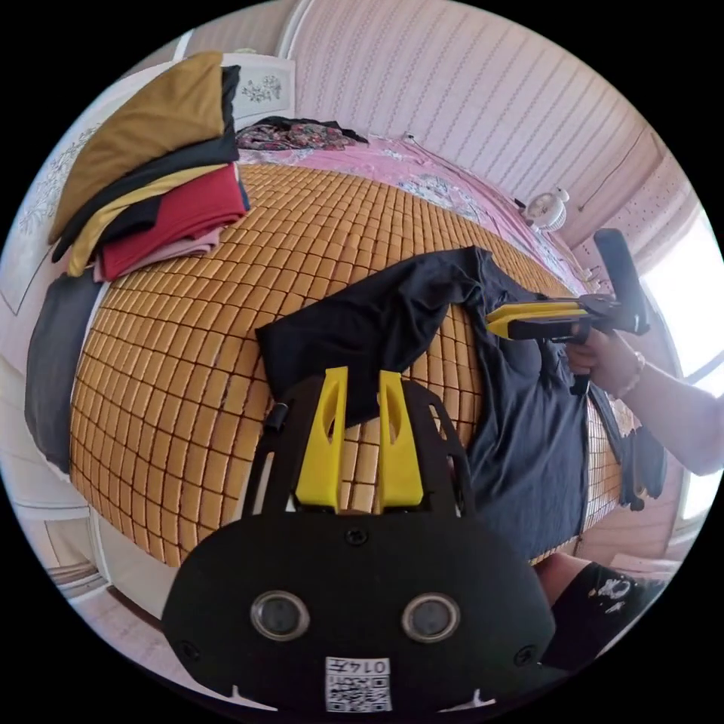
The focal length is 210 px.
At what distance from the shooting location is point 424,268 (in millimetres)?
332

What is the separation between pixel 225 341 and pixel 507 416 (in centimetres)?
40.5

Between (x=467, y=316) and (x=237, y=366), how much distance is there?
35.8 cm

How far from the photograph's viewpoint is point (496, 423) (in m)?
0.266

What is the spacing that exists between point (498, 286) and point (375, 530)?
521mm

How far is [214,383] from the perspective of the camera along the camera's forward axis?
200mm

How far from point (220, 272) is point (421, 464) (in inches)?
13.62

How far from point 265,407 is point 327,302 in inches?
5.97

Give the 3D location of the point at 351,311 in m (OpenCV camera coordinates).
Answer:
(-0.017, -0.075, 0.271)

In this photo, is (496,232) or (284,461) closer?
(284,461)

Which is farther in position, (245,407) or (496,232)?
(496,232)

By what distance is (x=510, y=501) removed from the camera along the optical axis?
230 mm

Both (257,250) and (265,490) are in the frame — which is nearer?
(265,490)

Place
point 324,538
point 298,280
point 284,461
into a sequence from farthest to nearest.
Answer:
1. point 298,280
2. point 284,461
3. point 324,538

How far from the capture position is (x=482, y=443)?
0.819 feet

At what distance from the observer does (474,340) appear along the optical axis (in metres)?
0.324

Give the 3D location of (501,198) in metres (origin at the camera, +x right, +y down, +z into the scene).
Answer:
(0.843, -1.047, 0.881)

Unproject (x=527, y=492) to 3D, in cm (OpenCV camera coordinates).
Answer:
(25.8, 19.5, 24.2)

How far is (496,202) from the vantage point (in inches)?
31.03

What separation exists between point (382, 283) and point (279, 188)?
0.386 metres

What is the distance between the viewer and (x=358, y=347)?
0.838 ft

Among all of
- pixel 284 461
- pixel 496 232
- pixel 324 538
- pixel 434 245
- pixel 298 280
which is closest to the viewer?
pixel 324 538

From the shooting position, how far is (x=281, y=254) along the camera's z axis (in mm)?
290
